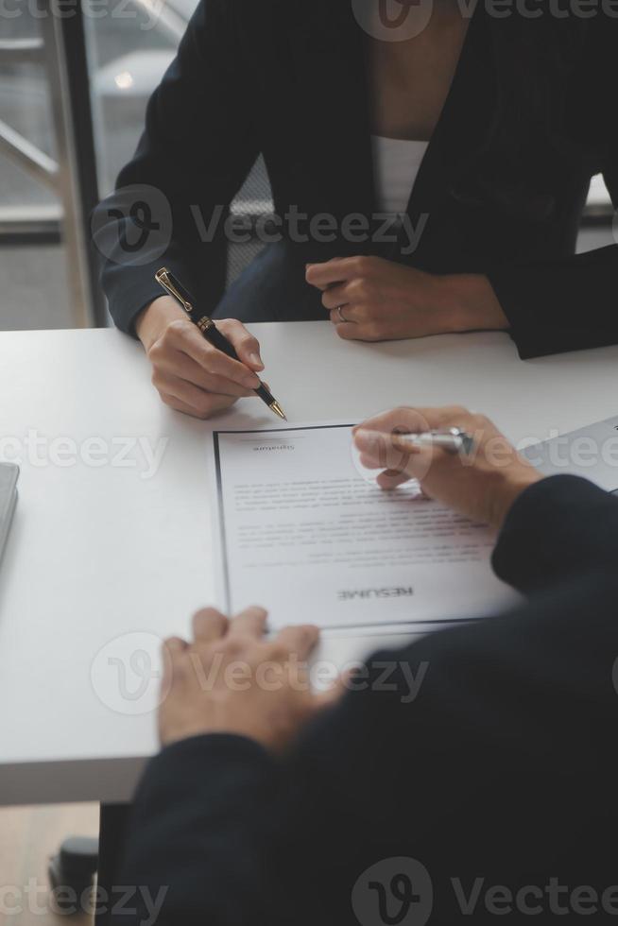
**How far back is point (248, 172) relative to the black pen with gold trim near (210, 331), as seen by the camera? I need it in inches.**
It's 10.3 inches deeper.

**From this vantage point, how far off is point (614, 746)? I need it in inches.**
Looks like 29.5 inches.

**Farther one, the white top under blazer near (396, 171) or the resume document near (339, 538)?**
That would be the white top under blazer.

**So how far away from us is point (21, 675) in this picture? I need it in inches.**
About 32.7 inches.

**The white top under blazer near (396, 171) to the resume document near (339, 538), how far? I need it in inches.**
About 19.4 inches.

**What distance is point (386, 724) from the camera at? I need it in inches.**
Estimated at 29.7 inches.

